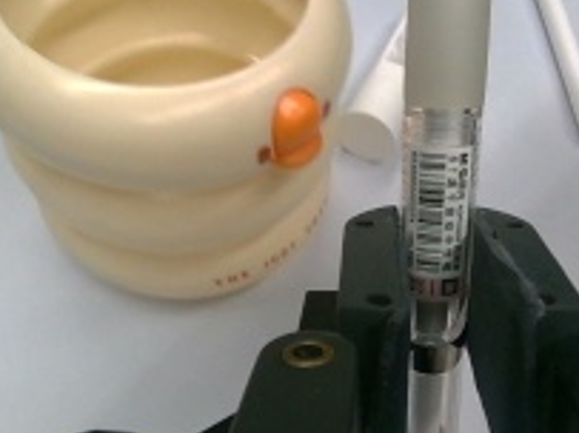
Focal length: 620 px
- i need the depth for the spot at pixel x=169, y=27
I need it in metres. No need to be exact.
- 0.23 m
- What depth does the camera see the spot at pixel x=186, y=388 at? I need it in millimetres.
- 213 mm
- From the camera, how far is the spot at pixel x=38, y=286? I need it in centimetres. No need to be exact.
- 23 cm
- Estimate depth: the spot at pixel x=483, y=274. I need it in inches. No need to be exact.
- 3 in
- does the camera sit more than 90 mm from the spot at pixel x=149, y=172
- Yes
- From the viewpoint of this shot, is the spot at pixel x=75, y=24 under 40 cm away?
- Yes
